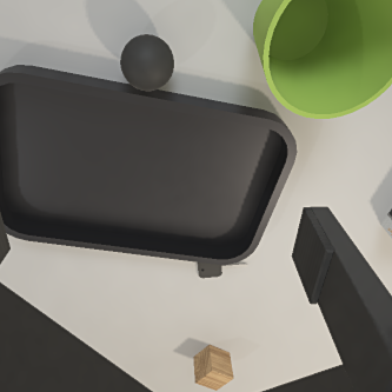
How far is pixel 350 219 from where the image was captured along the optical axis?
0.378 meters

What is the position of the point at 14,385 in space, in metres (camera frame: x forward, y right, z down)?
(1.664, -0.875, 0.910)

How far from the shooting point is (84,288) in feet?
1.357

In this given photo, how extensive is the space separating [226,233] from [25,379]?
1733mm

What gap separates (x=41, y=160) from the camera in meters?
0.308

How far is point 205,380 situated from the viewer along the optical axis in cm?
47.7

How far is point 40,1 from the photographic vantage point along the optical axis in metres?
0.237

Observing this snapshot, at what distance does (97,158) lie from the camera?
31.0 centimetres

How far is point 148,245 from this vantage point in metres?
0.360

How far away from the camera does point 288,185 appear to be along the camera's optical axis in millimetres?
347

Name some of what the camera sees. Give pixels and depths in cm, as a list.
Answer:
- cube [212, 367]: 46.7 cm
- tray [129, 166]: 31.8 cm
- key [215, 269]: 40.5 cm
- ball [147, 63]: 23.1 cm
- cup [336, 36]: 25.0 cm

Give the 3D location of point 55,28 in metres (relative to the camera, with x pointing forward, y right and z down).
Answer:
(0.248, -0.105, -0.126)
